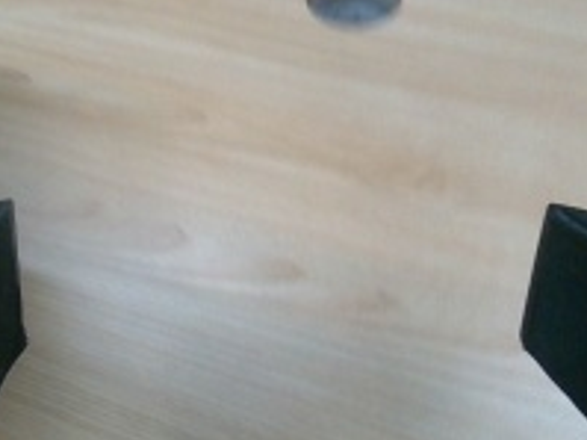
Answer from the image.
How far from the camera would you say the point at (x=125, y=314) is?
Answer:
24.3cm
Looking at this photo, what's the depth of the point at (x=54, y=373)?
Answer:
23.0cm
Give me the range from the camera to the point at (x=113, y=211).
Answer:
26.8cm
